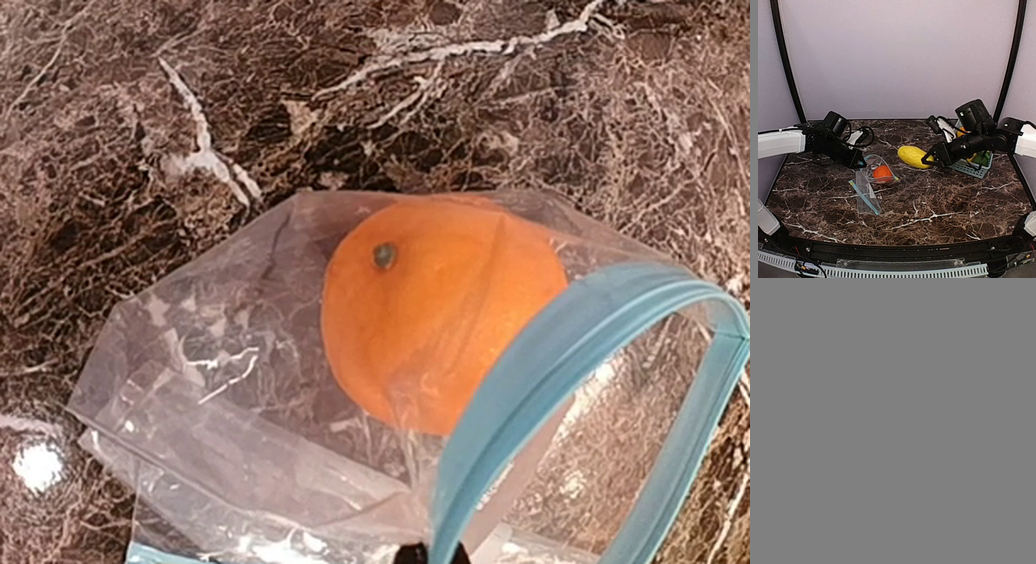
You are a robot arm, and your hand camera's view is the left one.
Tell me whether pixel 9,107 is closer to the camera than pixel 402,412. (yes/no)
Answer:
No
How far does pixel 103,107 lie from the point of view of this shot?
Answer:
20.1 cm
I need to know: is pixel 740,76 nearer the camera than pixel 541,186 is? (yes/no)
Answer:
No
